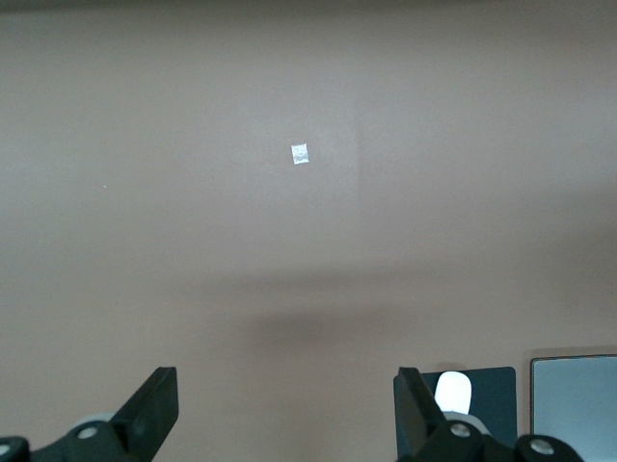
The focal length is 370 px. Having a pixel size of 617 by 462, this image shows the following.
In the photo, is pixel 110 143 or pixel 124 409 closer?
pixel 124 409

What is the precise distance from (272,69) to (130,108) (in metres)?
0.23

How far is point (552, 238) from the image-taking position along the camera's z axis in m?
0.60

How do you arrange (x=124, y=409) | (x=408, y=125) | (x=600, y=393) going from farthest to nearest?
(x=600, y=393) > (x=408, y=125) > (x=124, y=409)

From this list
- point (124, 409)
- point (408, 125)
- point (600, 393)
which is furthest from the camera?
point (600, 393)

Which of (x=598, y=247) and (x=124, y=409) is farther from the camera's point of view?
(x=598, y=247)

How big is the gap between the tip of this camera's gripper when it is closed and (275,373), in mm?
508

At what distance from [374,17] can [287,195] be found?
1.003ft

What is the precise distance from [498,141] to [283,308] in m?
0.44

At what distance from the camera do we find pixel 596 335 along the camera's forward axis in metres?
0.62

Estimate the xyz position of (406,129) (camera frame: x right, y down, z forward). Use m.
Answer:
(0.150, -0.168, 0.590)

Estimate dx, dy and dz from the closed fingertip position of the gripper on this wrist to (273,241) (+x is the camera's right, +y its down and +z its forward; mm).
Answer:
(-52, -53, 449)

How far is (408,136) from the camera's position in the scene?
59.1 cm

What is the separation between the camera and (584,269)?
608 millimetres

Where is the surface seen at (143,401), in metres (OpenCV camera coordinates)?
(-0.055, 0.055, 0.121)

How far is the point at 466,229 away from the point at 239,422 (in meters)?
0.51

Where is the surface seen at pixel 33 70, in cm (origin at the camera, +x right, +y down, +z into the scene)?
(-44.3, -26.2, 59.0)

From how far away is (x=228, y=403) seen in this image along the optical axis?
2.117 ft

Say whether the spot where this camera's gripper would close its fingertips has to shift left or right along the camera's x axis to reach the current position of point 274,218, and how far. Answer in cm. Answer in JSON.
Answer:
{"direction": "left", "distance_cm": 5.0}

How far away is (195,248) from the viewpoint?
2.023ft

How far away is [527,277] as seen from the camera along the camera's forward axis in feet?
2.01

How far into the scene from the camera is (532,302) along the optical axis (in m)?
0.62

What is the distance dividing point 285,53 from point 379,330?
0.47m

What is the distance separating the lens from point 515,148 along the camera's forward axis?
59.0 centimetres

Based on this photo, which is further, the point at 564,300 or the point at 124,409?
the point at 564,300

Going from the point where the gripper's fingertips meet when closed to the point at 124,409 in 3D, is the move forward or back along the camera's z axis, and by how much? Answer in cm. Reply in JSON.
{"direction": "back", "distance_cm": 4.7}

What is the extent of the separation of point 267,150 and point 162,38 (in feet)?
0.78
